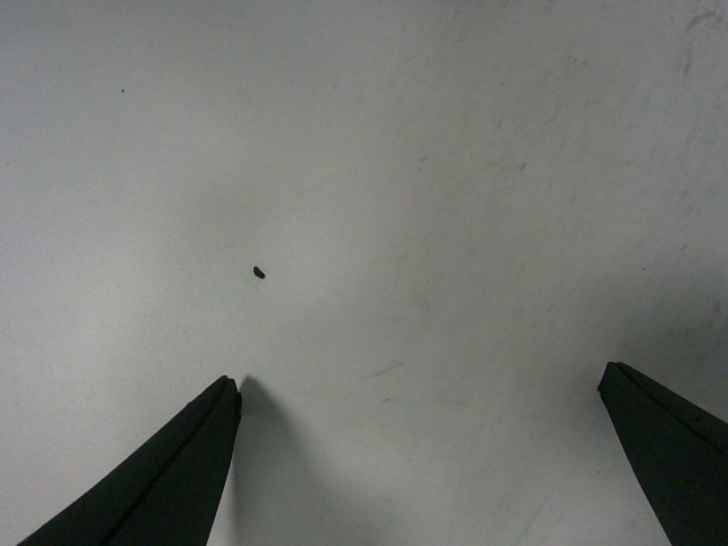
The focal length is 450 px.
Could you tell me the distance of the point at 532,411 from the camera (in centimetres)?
10.2

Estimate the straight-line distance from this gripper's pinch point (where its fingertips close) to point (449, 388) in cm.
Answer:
1.2

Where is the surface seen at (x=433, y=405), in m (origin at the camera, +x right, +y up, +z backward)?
(0.016, -0.029, -0.102)

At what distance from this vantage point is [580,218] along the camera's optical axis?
0.107 meters

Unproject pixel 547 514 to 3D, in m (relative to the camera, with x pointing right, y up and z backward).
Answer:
(0.041, -0.053, -0.101)

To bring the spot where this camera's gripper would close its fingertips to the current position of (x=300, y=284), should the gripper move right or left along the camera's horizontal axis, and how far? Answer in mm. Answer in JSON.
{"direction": "left", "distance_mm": 22}

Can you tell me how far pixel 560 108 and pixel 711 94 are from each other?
0.124 feet

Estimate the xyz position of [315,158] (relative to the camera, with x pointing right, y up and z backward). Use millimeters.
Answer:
(-12, 28, -107)

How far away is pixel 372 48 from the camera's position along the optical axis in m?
0.112

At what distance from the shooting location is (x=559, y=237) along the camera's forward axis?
0.106m

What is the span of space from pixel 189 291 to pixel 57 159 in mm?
48

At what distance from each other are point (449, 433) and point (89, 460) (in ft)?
0.271

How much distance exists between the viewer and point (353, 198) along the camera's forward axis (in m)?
0.106

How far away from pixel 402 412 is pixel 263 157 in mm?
67

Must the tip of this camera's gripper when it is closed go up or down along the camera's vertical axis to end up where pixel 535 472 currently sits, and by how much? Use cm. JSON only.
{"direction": "down", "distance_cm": 2.1}

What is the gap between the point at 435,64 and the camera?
0.111 m

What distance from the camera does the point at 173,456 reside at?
73mm

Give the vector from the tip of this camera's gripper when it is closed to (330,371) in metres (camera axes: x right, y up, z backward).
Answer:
(-0.016, 0.001, -0.003)

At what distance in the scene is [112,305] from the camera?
0.106m

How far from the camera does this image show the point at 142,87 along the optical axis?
0.365 ft

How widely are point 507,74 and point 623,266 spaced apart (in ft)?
0.178

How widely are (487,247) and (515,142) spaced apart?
27 millimetres
